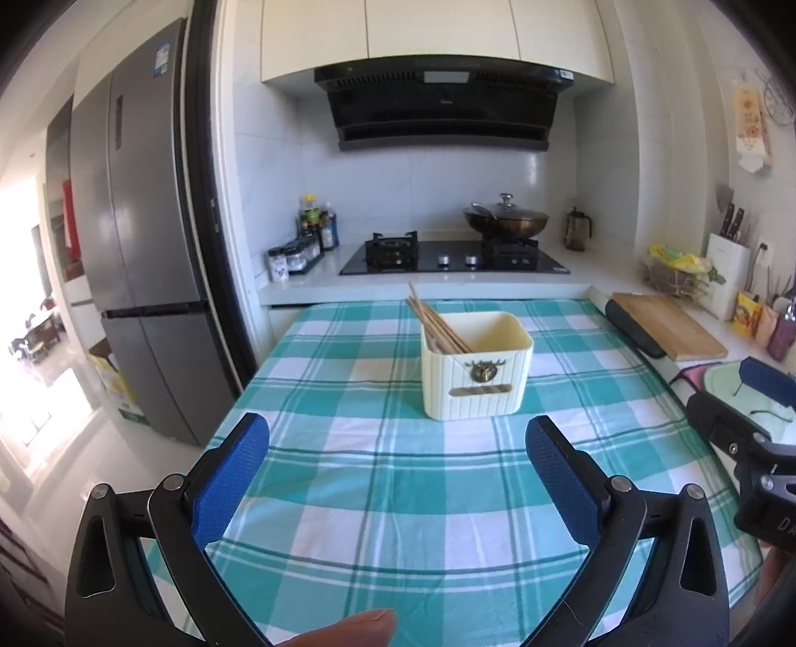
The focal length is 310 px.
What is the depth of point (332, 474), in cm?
38.5
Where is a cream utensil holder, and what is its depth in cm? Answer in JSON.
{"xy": [482, 382], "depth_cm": 42.8}
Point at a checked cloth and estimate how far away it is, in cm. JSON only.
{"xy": [371, 504], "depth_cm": 34.1}
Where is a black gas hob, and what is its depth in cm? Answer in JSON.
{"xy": [382, 255], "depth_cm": 105.2}
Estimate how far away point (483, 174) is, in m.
1.192
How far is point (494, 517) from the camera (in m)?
0.308
